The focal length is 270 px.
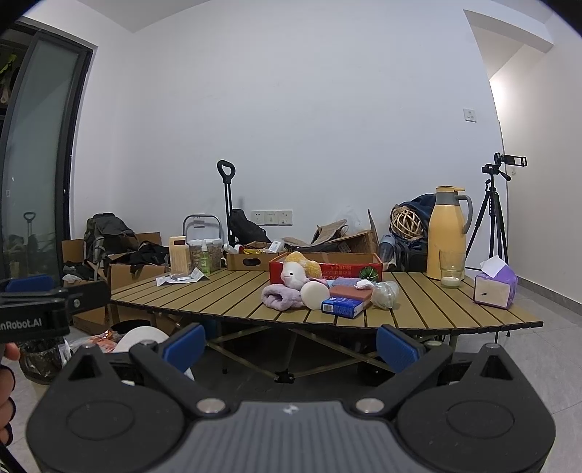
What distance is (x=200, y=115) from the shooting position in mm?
1581

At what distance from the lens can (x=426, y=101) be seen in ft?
4.200

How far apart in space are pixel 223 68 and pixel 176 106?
1.421 ft

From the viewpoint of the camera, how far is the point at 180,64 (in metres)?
1.547

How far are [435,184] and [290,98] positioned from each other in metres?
1.006

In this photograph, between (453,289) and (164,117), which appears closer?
(453,289)

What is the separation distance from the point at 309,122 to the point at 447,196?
1.023m

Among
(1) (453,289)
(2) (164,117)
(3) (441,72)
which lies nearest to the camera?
(1) (453,289)

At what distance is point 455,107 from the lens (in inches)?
48.86

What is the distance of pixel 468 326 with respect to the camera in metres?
0.425

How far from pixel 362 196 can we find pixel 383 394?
4.935ft

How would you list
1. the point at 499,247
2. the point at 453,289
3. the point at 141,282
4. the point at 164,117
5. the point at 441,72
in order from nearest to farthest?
1. the point at 453,289
2. the point at 141,282
3. the point at 499,247
4. the point at 441,72
5. the point at 164,117

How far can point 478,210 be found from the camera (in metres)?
1.307

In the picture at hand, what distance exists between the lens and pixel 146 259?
120.5 centimetres

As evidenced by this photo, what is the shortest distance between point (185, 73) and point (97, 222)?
1272 millimetres

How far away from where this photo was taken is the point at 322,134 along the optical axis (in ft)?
4.774

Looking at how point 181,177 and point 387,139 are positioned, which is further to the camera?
point 181,177

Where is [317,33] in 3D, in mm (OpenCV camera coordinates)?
(166, -1547, 1335)

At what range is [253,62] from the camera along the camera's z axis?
1.454 meters

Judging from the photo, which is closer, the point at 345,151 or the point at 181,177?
the point at 345,151

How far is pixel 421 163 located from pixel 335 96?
25.58 inches

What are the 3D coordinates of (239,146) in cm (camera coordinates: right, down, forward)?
(-33.4, -72.9, 156.7)

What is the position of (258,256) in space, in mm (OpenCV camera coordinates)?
(-128, -22, 1006)
